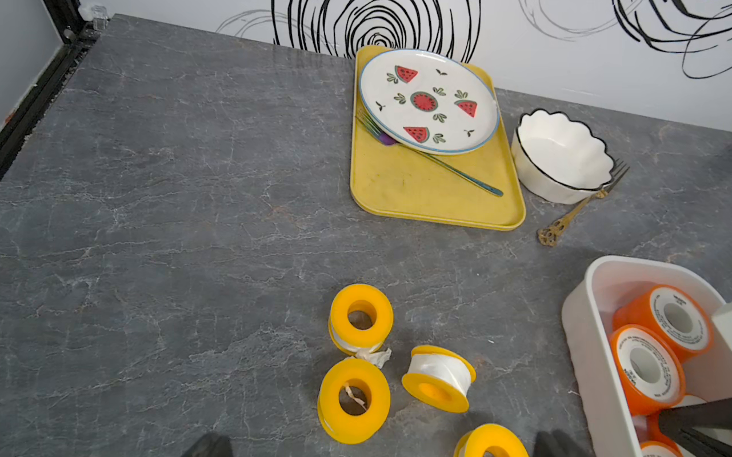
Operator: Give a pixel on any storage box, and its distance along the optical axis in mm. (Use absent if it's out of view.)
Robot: (577, 316), 373 millimetres
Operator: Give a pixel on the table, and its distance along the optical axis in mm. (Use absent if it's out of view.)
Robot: (134, 271), 361 millimetres
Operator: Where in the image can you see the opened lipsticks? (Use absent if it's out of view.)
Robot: absent
